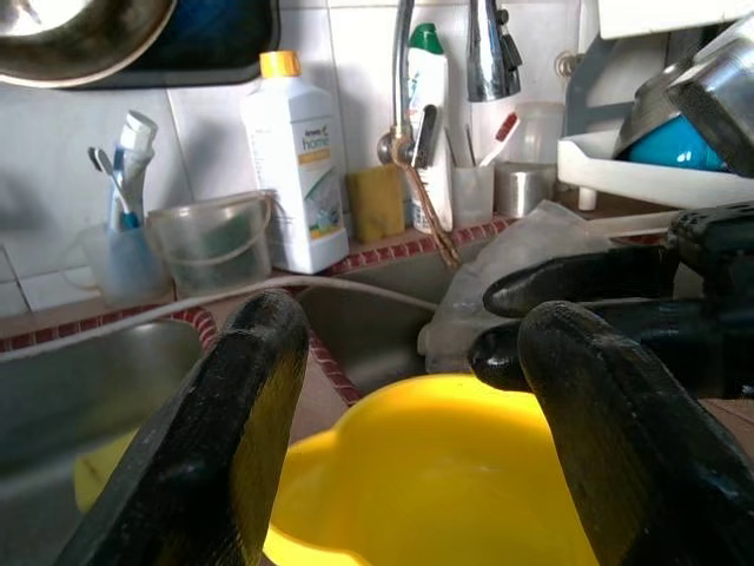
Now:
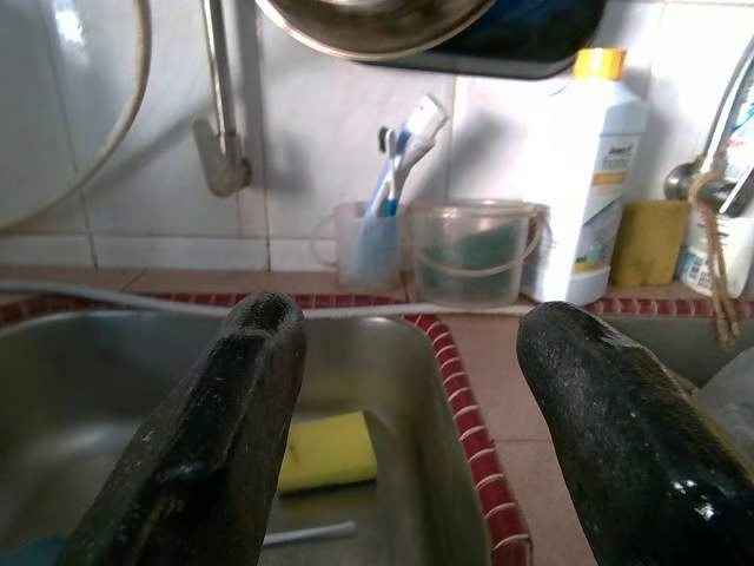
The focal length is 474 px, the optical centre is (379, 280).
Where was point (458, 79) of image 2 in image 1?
[169, 92]
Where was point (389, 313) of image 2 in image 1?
[155, 316]
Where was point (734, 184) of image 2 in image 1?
[415, 143]
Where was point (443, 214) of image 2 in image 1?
[175, 214]
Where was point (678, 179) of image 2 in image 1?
[386, 147]
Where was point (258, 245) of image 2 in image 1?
[8, 289]
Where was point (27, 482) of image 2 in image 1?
out of view
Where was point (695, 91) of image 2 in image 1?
[376, 75]
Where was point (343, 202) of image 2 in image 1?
[88, 226]
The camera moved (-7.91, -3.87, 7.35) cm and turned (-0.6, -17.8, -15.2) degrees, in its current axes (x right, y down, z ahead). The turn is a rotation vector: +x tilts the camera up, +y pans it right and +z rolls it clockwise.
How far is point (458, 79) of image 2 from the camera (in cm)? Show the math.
Same point in image 1: (169, 92)
Lens distortion: small
With the camera's turn undone = (169, 92) rotated by (0.6, 17.8, 15.2) degrees = (378, 72)
Disparity in x = 378 − 458 = -80 px
Pixels from centre = 378 − 379 = -1 px
Depth = (focal length × move right − pixels from centre × move ahead) / disparity = (474 × (-7.91) − (-1) × 7.35) / (-80) = (-3749.34 − (-7.35)) / (-80) = -3741.99 / (-80) = 46.8 cm
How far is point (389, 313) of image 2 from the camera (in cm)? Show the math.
Same point in image 1: (155, 316)
Lens distortion: small
With the camera's turn undone = (155, 316) rotated by (0.6, 17.8, 15.2) degrees = (314, 272)
Disparity in x = 314 − 389 = -75 px
Pixels from centre = 314 − 379 = -65 px
Depth = (focal length × move right − pixels from centre × move ahead) / disparity = (474 × (-7.91) − (-65) × 7.35) / (-75) = (-3749.34 − (-477.75)) / (-75) = -3271.59 / (-75) = 43.6 cm
